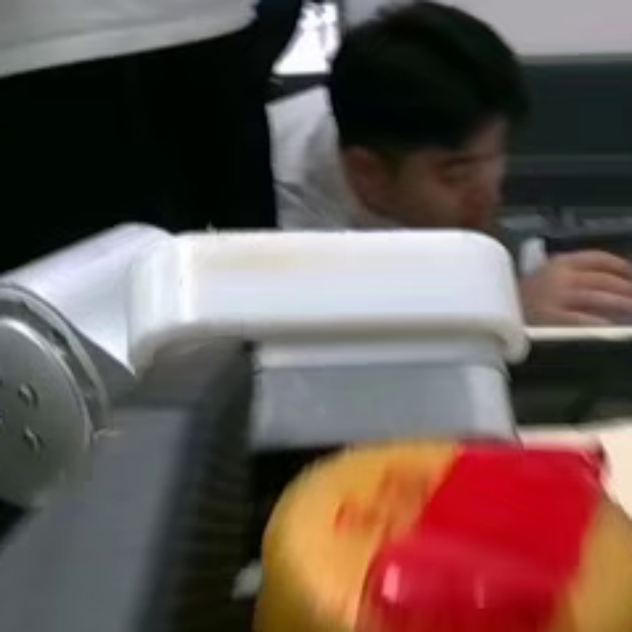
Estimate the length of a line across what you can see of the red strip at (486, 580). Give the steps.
Physical size ≈ 1.3 cm
Edge pixels: (385, 546), (558, 605)
Apparent size = √((558 − 385)² + (605 − 546)²) = 183 px
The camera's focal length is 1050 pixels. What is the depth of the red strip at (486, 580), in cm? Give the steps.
Depth = focal length × physical size ÷ apparent size = 1050 × 1.3 ÷ 183 = 7.5 cm
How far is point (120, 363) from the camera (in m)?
0.226
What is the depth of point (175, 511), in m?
0.078
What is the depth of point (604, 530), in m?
0.078
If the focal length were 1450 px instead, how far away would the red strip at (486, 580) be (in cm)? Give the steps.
Depth = focal length × physical size ÷ apparent size = 1450 × 1.3 ÷ 183 = 10.3 cm
